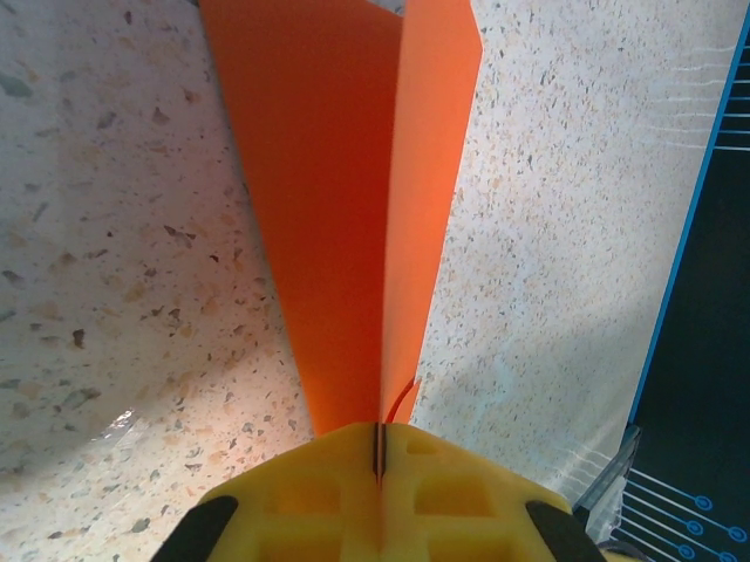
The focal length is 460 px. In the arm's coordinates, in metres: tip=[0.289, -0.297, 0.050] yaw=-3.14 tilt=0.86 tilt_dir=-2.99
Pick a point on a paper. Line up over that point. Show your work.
Paper: at (341, 211)
Where the gripper would land: (268, 378)
Error right in the picture: about 0.018 m
Error up in the picture: about 0.042 m
Picture right, in the arm's axes = (cos(yaw), sin(yaw)) = (cos(-3.14), sin(-3.14)) = (-1.000, -0.002)
Picture up, in the arm's axes = (-sin(yaw), cos(yaw)) = (0.002, -1.000)
Move = error right * picture right + error up * picture up = 0.018 * (-1.000, -0.002) + 0.042 * (0.002, -1.000) = (-0.018, -0.042) m
Target = tip + move = (0.289, -0.297) + (-0.018, -0.042) = (0.271, -0.339) m
Length of the move = sqrt((-0.018)^2 + (-0.042)^2) = 0.046 m
Lined up already (within 0.02 m)? 0.046 >= 0.02, so no
